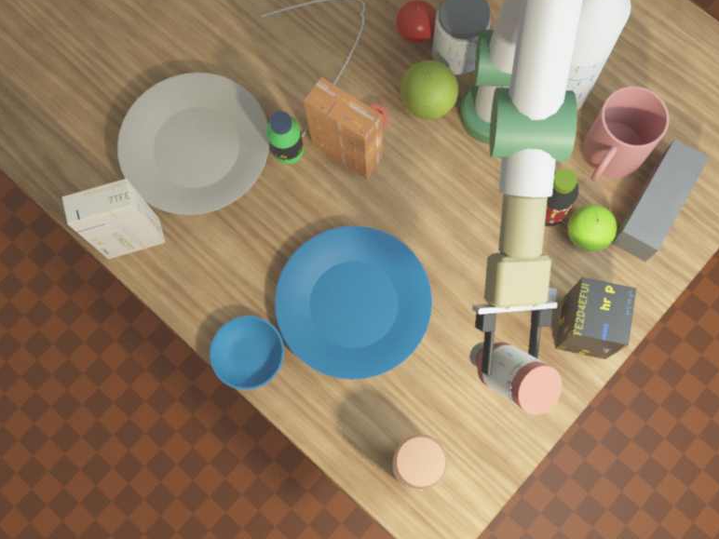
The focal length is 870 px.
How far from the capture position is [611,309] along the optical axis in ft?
3.581

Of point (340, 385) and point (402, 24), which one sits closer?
point (340, 385)

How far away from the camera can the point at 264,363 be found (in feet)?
3.938

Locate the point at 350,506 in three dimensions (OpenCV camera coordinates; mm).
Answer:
(-18, 494, 1806)

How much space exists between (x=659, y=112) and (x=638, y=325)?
0.293 m

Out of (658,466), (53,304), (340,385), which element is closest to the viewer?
(340,385)

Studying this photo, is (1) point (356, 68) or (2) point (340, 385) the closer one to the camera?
(2) point (340, 385)

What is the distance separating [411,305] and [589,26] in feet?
1.416

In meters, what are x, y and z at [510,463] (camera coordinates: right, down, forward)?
(0.202, 0.259, 1.162)

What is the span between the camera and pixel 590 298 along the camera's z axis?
1096 millimetres

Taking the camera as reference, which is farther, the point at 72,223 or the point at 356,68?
the point at 356,68

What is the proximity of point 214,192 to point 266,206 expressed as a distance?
7.8cm

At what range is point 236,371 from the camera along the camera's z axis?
3.927ft

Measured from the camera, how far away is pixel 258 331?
1.208 meters

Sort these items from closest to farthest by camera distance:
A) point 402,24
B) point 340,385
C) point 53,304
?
point 340,385
point 402,24
point 53,304

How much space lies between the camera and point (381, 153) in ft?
4.105

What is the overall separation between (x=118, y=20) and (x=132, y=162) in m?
0.247

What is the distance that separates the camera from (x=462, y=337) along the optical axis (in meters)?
1.206

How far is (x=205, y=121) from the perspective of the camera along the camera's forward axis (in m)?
1.294

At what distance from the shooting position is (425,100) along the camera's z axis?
122.5 cm

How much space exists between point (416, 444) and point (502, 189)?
0.346 m

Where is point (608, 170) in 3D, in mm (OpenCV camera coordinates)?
(355, -141, 1239)

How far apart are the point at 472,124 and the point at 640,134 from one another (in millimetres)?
246
